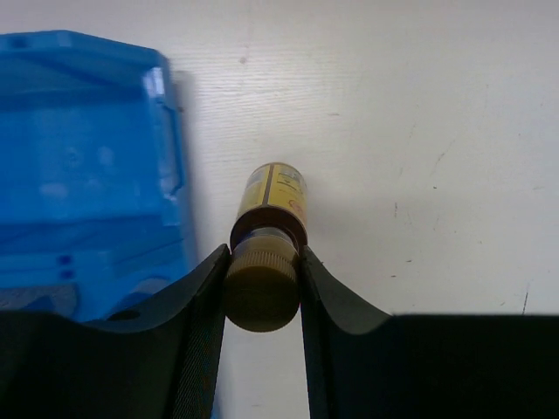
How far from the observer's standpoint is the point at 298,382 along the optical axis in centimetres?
37.6

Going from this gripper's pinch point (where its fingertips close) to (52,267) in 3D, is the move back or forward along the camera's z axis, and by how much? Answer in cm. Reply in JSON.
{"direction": "forward", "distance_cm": 8.8}

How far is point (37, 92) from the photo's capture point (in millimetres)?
313

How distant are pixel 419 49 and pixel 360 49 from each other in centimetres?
5.5

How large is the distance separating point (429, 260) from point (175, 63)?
0.313 meters

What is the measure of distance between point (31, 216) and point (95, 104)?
0.132 meters

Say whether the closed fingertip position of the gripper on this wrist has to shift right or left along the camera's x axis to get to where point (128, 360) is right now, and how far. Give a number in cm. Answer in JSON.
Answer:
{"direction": "left", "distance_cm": 1.7}

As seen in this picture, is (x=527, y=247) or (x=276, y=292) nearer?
(x=276, y=292)

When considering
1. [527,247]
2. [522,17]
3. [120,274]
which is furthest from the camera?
[527,247]

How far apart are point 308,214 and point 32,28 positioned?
30.8 centimetres

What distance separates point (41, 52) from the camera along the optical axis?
214 mm

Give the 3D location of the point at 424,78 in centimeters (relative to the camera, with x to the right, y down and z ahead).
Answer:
(13.5, -12.6, 31.5)

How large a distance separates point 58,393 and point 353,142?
31.5 cm

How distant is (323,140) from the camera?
32.7cm

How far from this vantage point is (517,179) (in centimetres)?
33.2

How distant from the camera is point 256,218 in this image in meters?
0.160

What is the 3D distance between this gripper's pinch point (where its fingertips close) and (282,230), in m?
0.014

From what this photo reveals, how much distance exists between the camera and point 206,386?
0.335 ft

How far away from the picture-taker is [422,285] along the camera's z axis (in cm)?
35.3

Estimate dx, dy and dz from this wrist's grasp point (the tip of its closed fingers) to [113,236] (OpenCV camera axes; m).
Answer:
(-0.126, 0.001, 0.120)

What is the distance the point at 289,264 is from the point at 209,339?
0.038 m

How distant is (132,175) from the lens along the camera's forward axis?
33.2 centimetres

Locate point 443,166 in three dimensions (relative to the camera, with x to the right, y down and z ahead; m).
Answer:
(0.159, -0.047, 0.330)

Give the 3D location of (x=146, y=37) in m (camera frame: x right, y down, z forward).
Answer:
(-0.123, -0.163, 0.311)

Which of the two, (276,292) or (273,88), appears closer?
(276,292)

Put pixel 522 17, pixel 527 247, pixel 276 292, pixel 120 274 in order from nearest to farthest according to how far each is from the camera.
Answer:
pixel 276 292 → pixel 120 274 → pixel 522 17 → pixel 527 247

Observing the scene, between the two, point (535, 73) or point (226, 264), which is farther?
point (535, 73)
